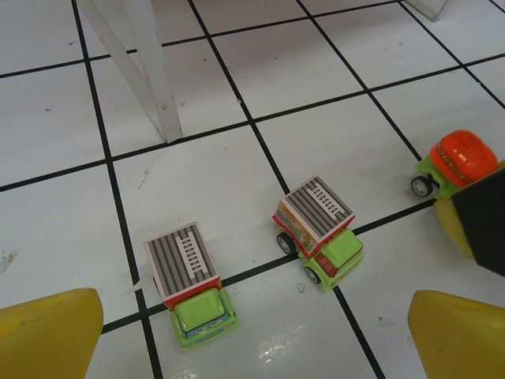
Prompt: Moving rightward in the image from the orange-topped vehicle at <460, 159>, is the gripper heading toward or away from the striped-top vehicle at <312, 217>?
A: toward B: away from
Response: B

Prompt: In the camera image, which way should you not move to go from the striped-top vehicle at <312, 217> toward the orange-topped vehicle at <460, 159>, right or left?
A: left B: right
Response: A

